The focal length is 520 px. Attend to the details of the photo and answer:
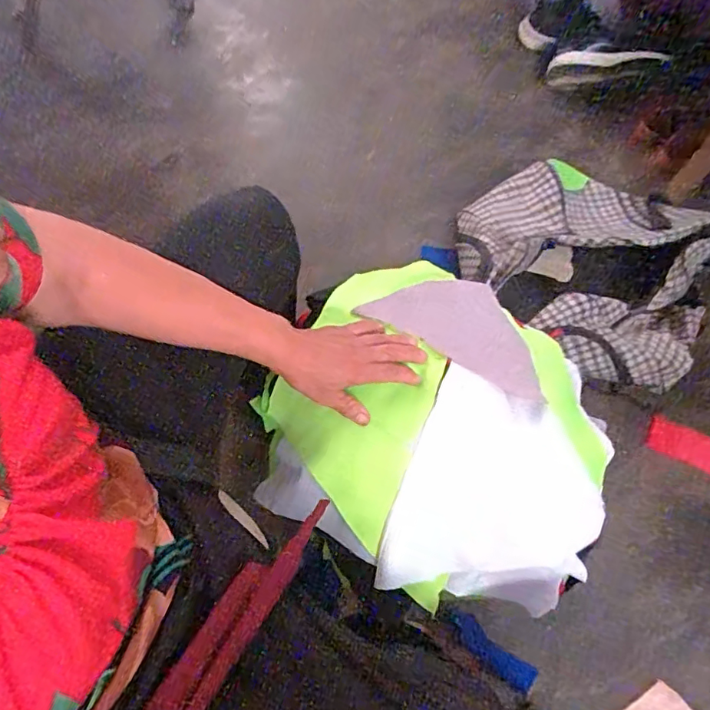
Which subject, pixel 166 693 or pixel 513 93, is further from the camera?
pixel 513 93

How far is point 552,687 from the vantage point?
76.7cm

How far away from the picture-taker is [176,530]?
1.324 ft

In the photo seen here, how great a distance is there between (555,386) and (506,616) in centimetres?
42.4

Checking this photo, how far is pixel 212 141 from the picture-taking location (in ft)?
4.031

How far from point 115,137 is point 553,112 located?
1.063 m

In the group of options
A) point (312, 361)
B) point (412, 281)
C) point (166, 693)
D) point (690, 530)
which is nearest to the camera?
point (166, 693)

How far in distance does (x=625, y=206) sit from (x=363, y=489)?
0.866 meters

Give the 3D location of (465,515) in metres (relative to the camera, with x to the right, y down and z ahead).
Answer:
(0.113, 0.169, 0.550)

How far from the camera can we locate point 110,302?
1.413ft

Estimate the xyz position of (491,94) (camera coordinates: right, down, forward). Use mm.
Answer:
(352, -681, 1468)

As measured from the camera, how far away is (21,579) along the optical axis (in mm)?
238

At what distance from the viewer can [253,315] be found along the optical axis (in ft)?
1.673

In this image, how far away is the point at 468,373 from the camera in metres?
0.586

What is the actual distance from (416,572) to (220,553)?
22.0 cm

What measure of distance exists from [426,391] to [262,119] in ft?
3.030

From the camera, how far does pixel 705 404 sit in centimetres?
98.1

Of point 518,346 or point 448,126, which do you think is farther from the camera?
point 448,126

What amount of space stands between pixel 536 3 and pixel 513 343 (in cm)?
123.0

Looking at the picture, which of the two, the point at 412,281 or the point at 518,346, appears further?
the point at 412,281

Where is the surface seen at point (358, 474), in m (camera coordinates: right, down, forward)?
(0.003, 0.134, 0.577)

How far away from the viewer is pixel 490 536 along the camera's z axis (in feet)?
1.784

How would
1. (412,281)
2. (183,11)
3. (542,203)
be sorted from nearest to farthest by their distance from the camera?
(412,281), (542,203), (183,11)
